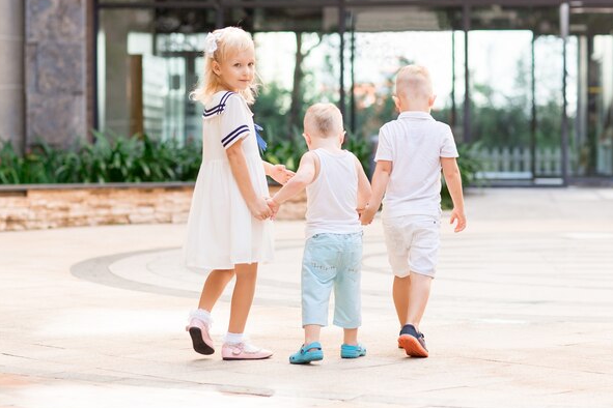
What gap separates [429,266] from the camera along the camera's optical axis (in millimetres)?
6732

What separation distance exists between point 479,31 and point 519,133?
6.34 feet

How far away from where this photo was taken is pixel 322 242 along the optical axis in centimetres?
653

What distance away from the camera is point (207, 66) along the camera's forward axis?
21.8ft

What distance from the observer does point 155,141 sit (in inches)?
830

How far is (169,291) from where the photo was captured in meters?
9.65

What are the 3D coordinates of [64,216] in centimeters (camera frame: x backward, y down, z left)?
(-1673, 15, 288)

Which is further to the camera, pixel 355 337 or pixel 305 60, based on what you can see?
pixel 305 60

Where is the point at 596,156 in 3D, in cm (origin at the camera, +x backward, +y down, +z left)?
(-2386, -80, -494)

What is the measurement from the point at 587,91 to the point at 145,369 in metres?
18.6

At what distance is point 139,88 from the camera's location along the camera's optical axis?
22866 mm

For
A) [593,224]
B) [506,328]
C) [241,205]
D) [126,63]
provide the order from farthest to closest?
[126,63], [593,224], [506,328], [241,205]

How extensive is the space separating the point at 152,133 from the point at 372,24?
4.02 m

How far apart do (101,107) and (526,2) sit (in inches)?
282

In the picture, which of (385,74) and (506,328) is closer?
(506,328)

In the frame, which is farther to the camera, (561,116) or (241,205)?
(561,116)

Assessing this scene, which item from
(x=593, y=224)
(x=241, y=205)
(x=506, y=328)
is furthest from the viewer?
(x=593, y=224)

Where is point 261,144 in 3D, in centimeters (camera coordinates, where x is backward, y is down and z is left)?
(-671, -29, 21)

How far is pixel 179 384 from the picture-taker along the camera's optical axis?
5803mm

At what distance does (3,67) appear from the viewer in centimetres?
2060

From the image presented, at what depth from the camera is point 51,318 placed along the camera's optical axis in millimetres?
8126

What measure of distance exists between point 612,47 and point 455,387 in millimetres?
18980

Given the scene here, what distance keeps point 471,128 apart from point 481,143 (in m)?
0.92
